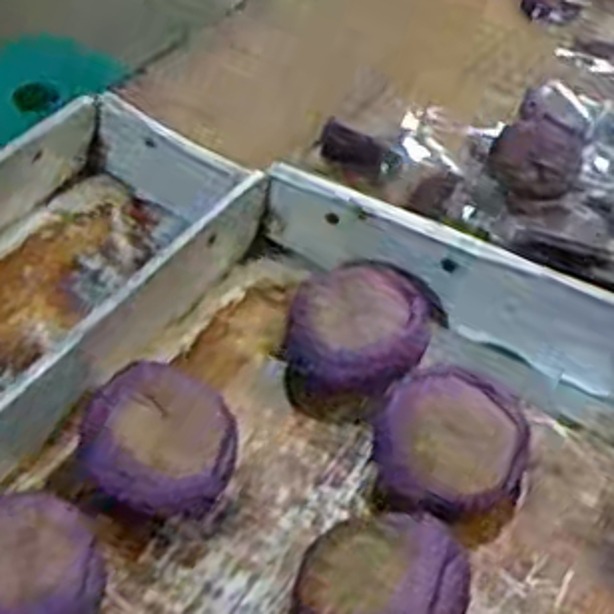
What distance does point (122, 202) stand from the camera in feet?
2.584

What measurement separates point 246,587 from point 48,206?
308 mm

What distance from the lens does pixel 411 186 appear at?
1154 mm

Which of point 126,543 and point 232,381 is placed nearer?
point 126,543

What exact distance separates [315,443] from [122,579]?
5.26 inches

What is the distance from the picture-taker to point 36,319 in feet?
2.342

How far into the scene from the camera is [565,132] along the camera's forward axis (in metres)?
1.127

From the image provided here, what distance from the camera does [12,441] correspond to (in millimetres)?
604

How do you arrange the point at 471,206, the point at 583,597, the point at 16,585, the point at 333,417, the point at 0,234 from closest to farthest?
the point at 16,585
the point at 583,597
the point at 333,417
the point at 0,234
the point at 471,206

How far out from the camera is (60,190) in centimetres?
78.0

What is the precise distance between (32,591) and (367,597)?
15.2 centimetres

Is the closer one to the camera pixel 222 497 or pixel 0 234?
pixel 222 497

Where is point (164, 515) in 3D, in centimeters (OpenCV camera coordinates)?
(-7.4, 10.7, 61.2)

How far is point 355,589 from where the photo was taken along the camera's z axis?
554mm

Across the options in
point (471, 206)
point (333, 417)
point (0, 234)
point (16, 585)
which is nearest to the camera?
point (16, 585)

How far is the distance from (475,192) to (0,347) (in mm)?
549

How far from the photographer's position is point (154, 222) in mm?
793

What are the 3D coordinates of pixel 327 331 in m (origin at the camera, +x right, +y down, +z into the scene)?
(0.012, 0.014, 0.690)

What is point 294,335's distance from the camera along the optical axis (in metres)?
0.697

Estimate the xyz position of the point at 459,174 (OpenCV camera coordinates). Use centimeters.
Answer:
(14.7, -12.8, 113.2)

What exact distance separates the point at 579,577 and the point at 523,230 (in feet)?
1.726

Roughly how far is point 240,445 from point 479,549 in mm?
135
